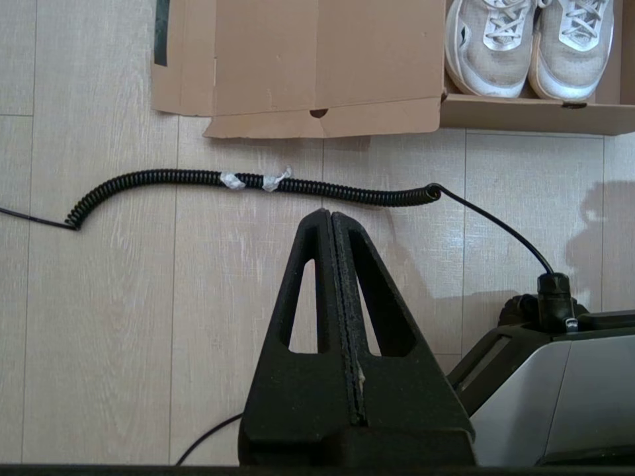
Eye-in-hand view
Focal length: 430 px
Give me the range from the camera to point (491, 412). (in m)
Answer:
Its depth is about 0.385 m.
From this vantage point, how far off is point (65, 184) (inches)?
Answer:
23.1 in from the camera.
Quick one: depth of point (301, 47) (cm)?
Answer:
Looks like 57.0 cm.
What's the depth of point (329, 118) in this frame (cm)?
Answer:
About 55.3 cm from the camera.
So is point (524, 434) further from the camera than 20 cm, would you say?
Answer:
yes
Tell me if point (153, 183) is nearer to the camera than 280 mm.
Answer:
no
